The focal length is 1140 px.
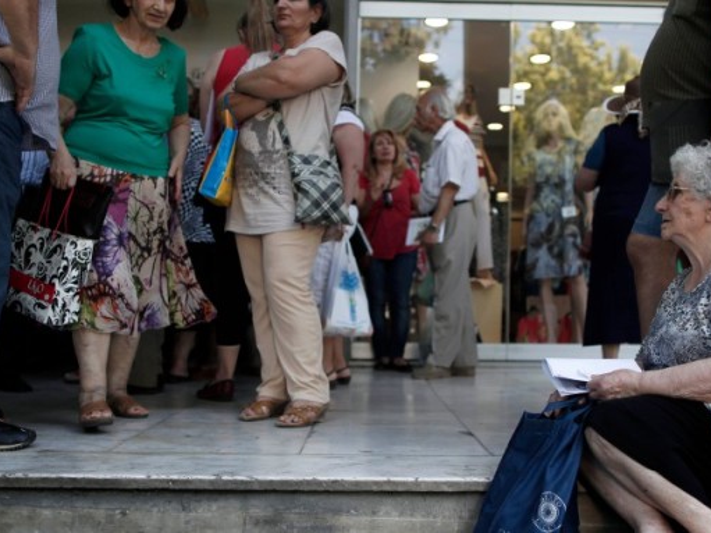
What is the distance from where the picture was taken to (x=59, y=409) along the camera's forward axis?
17.5ft

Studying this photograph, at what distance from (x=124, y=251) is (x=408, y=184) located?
151 inches

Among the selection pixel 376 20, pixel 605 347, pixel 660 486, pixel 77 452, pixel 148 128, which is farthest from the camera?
pixel 376 20

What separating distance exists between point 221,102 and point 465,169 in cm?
285

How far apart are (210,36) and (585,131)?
3.10 meters

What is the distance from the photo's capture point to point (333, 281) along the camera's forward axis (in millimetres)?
6656

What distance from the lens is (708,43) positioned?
4234mm

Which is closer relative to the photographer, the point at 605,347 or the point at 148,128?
the point at 148,128

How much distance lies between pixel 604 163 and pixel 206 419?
9.15 feet

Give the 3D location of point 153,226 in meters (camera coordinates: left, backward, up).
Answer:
(0.86, -4.83, 0.17)

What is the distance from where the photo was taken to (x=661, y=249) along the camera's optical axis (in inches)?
165

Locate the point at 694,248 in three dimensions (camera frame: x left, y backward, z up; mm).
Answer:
(-1022, -3433, 54)

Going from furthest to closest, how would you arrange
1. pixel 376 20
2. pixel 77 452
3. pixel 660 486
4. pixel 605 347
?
pixel 376 20 > pixel 605 347 > pixel 77 452 > pixel 660 486

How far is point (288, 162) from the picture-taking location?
4827 mm

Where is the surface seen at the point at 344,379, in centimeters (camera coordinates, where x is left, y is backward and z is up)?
(7, -709, -70)

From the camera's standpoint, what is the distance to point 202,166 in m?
6.37

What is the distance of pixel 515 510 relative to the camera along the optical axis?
126 inches

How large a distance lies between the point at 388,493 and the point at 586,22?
638 cm

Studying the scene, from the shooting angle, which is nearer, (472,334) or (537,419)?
(537,419)

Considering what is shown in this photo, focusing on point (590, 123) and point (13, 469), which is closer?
point (13, 469)

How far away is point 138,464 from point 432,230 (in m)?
4.18

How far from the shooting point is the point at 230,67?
5.45 metres

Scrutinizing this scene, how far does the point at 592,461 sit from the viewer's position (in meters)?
3.38
